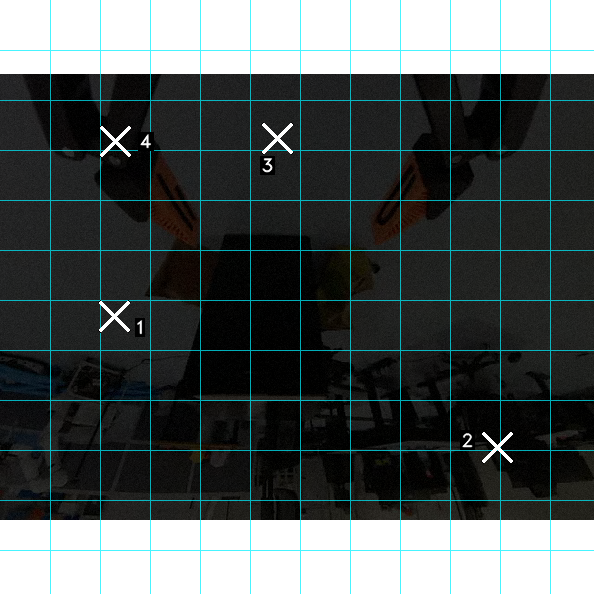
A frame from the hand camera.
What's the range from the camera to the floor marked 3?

832 mm

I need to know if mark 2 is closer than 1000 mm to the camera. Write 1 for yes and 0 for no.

0

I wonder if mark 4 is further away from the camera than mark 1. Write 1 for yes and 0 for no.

0

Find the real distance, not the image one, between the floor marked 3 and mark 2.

2702 mm

